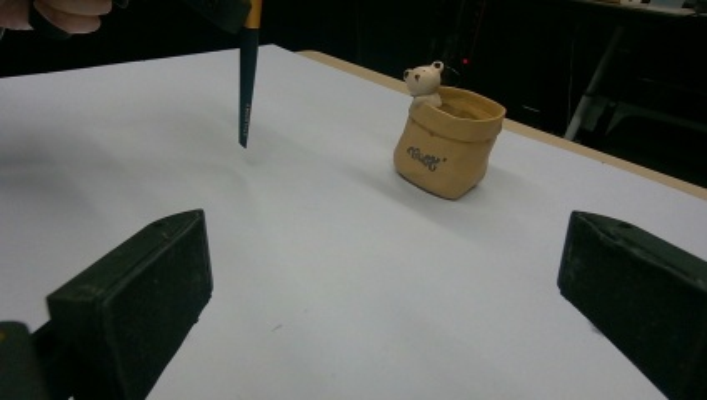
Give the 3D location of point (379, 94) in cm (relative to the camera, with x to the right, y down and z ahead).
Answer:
(3.9, -15.5, 53.3)

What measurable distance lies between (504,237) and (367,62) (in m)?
1.531

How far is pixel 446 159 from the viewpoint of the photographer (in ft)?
0.981

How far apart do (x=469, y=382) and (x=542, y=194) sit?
0.219 metres

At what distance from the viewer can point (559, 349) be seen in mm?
206

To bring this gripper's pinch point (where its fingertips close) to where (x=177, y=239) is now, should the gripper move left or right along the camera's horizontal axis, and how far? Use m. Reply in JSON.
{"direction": "left", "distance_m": 0.044}

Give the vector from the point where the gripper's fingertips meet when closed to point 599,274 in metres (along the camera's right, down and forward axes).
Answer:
(0.044, 0.010, -0.035)

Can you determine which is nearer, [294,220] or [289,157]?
[294,220]

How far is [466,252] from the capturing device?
0.267 m

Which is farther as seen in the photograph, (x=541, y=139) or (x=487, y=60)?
(x=487, y=60)

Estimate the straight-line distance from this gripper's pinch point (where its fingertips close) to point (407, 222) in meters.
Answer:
0.182

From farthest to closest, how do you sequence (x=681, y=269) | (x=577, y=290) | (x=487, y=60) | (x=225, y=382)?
(x=487, y=60) → (x=225, y=382) → (x=577, y=290) → (x=681, y=269)

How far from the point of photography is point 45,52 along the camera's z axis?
0.963 metres

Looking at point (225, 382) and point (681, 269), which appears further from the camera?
point (225, 382)

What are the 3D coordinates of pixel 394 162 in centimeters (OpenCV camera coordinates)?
(4.0, -3.5, 34.8)

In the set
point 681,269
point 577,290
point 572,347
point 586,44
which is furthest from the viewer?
point 586,44

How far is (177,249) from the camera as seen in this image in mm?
72

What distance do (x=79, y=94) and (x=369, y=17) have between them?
135.5 cm

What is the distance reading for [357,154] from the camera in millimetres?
377

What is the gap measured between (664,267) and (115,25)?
137.0 centimetres

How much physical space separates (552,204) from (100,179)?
398mm

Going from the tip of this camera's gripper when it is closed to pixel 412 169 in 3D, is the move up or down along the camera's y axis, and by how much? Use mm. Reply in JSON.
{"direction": "up", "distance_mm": 34}

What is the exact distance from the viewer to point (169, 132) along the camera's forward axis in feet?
1.265

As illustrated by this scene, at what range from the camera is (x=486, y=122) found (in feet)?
0.909

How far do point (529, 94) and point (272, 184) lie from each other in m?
1.955

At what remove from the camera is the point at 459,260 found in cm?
25.9

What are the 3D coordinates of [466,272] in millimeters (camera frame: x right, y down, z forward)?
(78, 51, 251)
